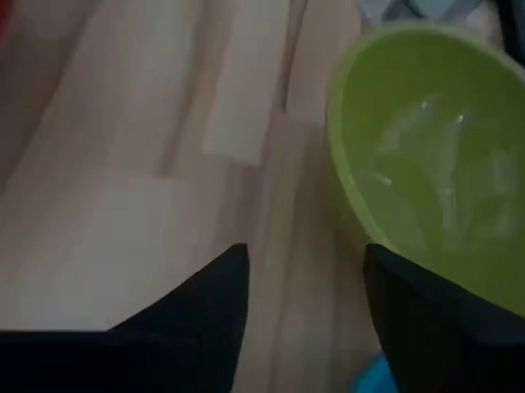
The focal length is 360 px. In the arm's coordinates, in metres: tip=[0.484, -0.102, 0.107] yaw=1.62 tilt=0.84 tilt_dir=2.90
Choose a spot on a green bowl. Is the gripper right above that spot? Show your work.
Green bowl: at (465, 175)
Going straight down, the gripper lands at: (230, 305)
Gap right in the picture ≈ 0.149 m
Gap up in the picture ≈ 0.087 m
Picture right, in the arm's axes = (cos(yaw), sin(yaw)) = (cos(1.62), sin(1.62)) = (-0.049, 0.999)
Picture up, in the arm's axes = (-sin(yaw), cos(yaw)) = (-0.999, -0.049)
Move = gap right * picture right + gap up * picture up = 0.149 * (-0.049, 0.999) + 0.087 * (-0.999, -0.049) = (-0.094, 0.145) m
Target = tip + move = (0.484, -0.102) + (-0.094, 0.145) = (0.390, 0.043) m
Distance to move = sqrt((-0.094)^2 + 0.145^2) = 0.173 m
Lined up (within 0.02 m)? 0.173 >= 0.02, so no
